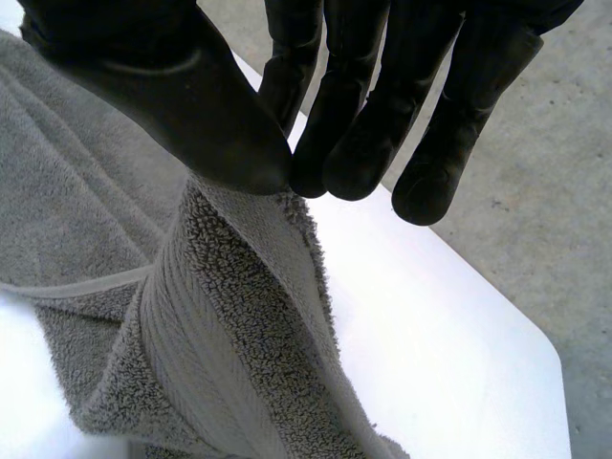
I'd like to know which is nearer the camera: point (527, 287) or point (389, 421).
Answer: Point (389, 421)
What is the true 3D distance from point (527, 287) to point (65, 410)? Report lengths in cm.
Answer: 65.0cm
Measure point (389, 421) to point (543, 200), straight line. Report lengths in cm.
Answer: 43.8cm
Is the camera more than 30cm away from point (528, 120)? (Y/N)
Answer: Y
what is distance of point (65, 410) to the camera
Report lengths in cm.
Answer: 20.4cm
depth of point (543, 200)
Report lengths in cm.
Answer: 56.9cm
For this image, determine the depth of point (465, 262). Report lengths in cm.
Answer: 64.5cm
